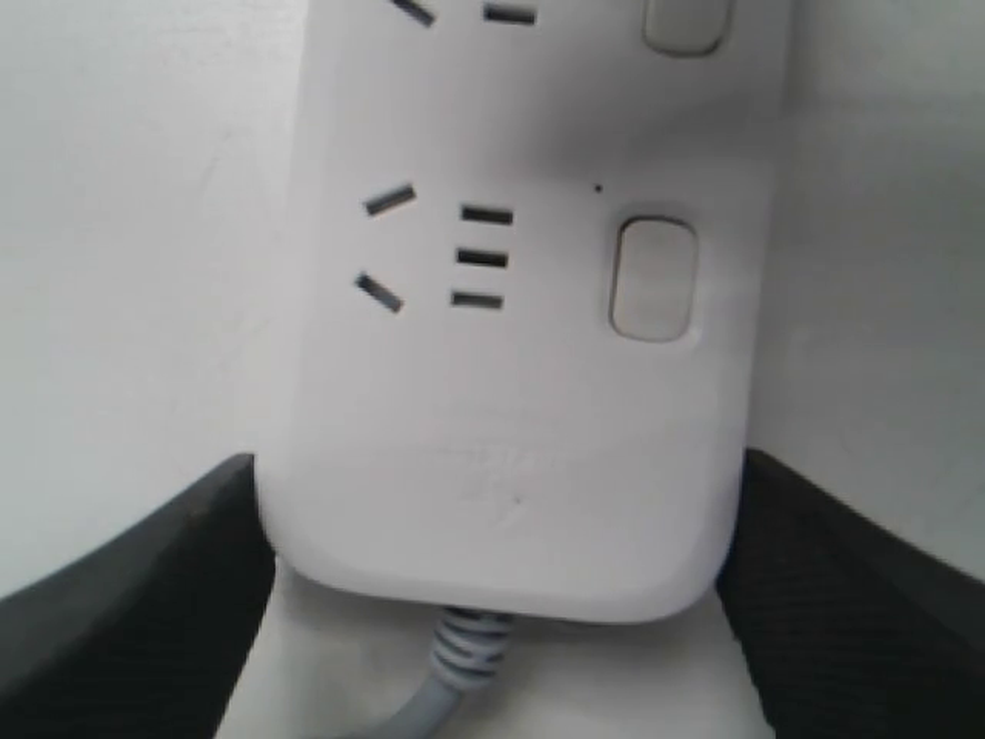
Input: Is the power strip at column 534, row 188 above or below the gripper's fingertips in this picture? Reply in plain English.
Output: The power strip at column 534, row 188 appears above the gripper's fingertips in the picture.
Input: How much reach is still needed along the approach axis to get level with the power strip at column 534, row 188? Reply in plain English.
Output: Along where the gripper points, the separation between its tips and the power strip is 0.6 cm.
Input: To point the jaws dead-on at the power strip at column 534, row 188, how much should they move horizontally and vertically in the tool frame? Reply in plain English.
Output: Aligning the claw with the power strip at column 534, row 188 in gripper coordinates takes 0.5 cm to the right and 5.4 cm up.
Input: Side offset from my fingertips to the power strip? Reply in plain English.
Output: Relative to the jaws, the side-to-side position of the power strip is 0.5 cm to the right.
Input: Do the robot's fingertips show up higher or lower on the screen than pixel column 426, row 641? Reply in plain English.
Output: In the camera image, the robot's fingertips appear higher than pixel column 426, row 641.
